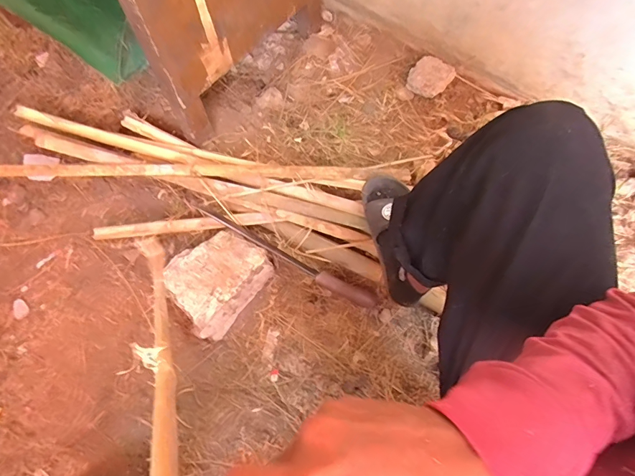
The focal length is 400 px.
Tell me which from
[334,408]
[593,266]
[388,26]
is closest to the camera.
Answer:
[334,408]

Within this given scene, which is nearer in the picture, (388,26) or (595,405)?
(595,405)

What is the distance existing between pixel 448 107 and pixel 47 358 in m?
1.07

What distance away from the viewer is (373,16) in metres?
1.12

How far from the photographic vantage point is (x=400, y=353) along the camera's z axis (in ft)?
2.70

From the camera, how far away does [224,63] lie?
2.962ft

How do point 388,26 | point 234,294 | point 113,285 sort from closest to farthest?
point 234,294, point 113,285, point 388,26

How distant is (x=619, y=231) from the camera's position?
82.0cm

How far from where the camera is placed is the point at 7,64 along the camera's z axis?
1.19m

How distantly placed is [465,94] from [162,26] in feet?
2.33

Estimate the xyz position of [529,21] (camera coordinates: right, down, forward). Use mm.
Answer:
(435, -445, 815)

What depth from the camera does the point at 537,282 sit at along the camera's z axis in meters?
0.38

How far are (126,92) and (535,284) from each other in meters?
1.11

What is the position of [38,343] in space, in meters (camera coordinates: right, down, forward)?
(-0.591, 0.223, 0.869)

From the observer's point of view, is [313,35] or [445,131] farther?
[313,35]

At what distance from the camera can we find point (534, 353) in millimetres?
259

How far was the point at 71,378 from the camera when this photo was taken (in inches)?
32.97

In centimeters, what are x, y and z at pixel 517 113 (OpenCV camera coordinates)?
(19.1, -11.8, 37.8)

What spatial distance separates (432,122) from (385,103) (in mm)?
126

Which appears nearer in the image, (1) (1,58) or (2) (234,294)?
(2) (234,294)

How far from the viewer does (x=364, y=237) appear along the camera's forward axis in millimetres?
837

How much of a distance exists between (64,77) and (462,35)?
3.523 feet

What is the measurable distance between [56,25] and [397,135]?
0.81 m
